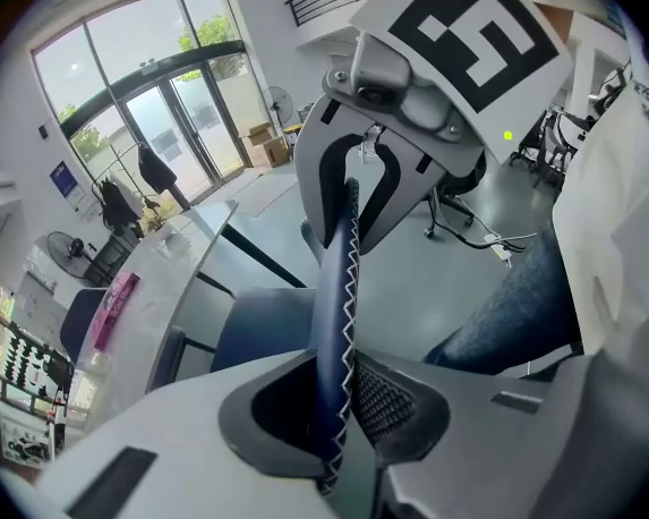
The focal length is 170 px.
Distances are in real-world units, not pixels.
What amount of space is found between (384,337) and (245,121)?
4445mm

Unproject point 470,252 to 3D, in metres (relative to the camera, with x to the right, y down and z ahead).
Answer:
(1.016, -0.060, 0.980)

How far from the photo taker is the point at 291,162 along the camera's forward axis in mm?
3056

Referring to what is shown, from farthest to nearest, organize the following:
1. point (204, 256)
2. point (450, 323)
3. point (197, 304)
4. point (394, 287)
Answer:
1. point (197, 304)
2. point (394, 287)
3. point (450, 323)
4. point (204, 256)

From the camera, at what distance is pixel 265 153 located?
2880mm

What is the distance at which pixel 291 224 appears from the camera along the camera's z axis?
1628 millimetres

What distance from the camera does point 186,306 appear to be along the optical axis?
1.264m

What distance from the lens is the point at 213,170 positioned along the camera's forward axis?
294.7cm

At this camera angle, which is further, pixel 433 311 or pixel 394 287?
pixel 394 287

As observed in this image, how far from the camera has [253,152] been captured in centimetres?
307.3

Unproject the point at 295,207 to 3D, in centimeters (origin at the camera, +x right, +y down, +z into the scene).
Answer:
(-32.2, -56.4, 182.9)

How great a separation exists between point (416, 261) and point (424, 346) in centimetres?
53.8

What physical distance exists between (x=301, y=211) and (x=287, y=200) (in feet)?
1.314

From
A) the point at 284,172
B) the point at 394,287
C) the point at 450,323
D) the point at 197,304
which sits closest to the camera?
the point at 450,323

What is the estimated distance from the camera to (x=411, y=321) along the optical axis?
2.677 ft

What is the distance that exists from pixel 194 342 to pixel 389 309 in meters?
0.995

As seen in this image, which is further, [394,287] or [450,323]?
[394,287]

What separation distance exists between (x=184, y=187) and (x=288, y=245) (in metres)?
2.983

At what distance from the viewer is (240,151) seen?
318.1 centimetres

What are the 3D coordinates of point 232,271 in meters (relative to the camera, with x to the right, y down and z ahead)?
(-0.801, 0.100, 1.403)

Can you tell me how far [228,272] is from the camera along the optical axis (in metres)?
1.412

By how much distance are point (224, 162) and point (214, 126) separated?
0.769 metres

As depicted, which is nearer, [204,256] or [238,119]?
[204,256]
